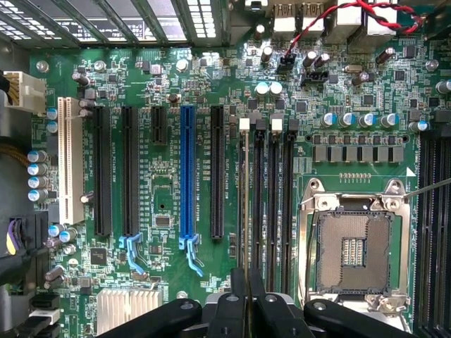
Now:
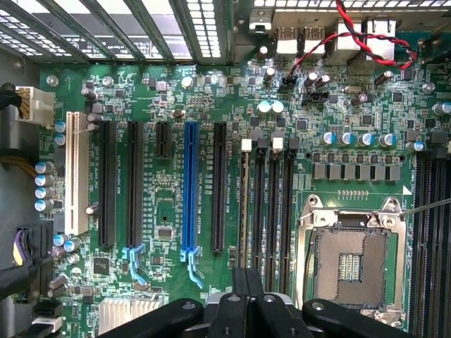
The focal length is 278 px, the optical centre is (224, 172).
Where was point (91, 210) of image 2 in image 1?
[86, 199]
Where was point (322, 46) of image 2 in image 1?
[321, 20]
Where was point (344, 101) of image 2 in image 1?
[344, 80]
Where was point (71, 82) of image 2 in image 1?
[62, 67]
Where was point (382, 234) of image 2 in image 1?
[385, 218]
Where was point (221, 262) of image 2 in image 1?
[221, 249]
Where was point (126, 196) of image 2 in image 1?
[122, 183]
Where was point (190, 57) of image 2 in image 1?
[185, 38]
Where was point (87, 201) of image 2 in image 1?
[82, 190]
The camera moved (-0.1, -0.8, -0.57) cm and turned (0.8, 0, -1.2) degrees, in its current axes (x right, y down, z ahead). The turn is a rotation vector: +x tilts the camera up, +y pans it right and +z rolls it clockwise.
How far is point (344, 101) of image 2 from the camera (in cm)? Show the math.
Match in image 1: (344, 80)
Lens distortion: small
Without the rotation = (344, 80) rotated by (-0.8, 0, 1.2) degrees = (345, 87)
Shift in y = 87 - 101 = -14 px
Pixels from centre = 87 - 172 = -85 px
Depth = (focal length · move down - pixels from centre · move ahead) / shift = (278 · (-0.8) - (-85) · (-0.57)) / (-14) = (-222.4 - 48.45) / (-14) = -270.85 / (-14) = 19.3 cm
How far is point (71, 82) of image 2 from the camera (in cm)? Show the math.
Match in image 1: (62, 67)
Lens distortion: small
Without the rotation = (62, 67) rotated by (-0.8, 0, 1.2) degrees = (65, 68)
Shift in y = 68 - 82 = -14 px
Pixels from centre = 68 - 172 = -104 px
Depth = (focal length · move down - pixels from centre · move ahead) / shift = (278 · (-0.8) - (-104) · (-0.57)) / (-14) = (-222.4 - 59.28) / (-14) = -281.68 / (-14) = 20.1 cm
